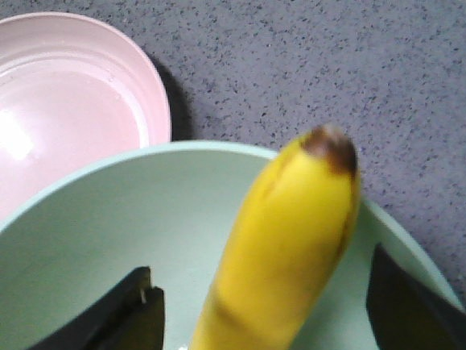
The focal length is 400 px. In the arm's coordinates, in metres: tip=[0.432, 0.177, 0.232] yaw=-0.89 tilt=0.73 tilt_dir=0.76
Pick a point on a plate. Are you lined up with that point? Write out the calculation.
Plate: pixel (83, 96)
Where the gripper would land if lowered straight down: (265, 293)
Error right in the image ~ -0.127 m
Error up in the image ~ 0.142 m
Image right, in the arm's axes = (cos(yaw), sin(yaw)) = (cos(-0.89), sin(-0.89)) = (0.629, -0.777)
Image up, in the arm's axes = (-sin(yaw), cos(yaw)) = (0.777, 0.629)
Move = error right * image right + error up * image up = -0.127 * (0.629, -0.777) + 0.142 * (0.777, 0.629) = (0.030, 0.188) m
Target = tip + move = (0.432, 0.177) + (0.030, 0.188) = (0.462, 0.365) m
Distance to move = sqrt(0.030**2 + 0.188**2) = 0.190 m
Lined up (within 0.02 m)? 0.190 >= 0.02, so no
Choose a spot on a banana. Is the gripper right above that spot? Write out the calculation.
Banana: pixel (295, 219)
Where the gripper would land if lowered straight down: (265, 293)
Error right in the image ~ 0.010 m
Error up in the image ~ 0.016 m
Image right, in the arm's axes = (cos(yaw), sin(yaw)) = (cos(-0.89), sin(-0.89)) = (0.629, -0.777)
Image up, in the arm's axes = (-sin(yaw), cos(yaw)) = (0.777, 0.629)
Move = error right * image right + error up * image up = 0.010 * (0.629, -0.777) + 0.016 * (0.777, 0.629) = (0.019, 0.002) m
Target = tip + move = (0.432, 0.177) + (0.019, 0.002) = (0.451, 0.179) m
Distance to move = sqrt(0.019**2 + 0.002**2) = 0.019 m
Lined up (within 0.02 m)? 0.019 < 0.02, so yes
